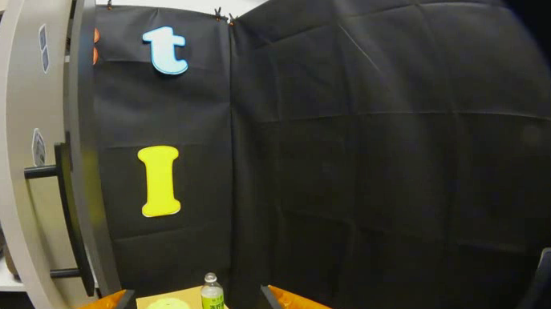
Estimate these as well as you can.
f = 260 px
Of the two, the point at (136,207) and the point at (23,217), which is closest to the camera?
the point at (23,217)
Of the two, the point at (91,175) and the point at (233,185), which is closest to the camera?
the point at (91,175)
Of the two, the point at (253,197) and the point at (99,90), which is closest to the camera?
the point at (99,90)
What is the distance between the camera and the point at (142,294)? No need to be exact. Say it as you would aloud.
ninety-one centimetres
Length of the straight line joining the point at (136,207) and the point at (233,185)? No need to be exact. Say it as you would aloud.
forty-seven centimetres
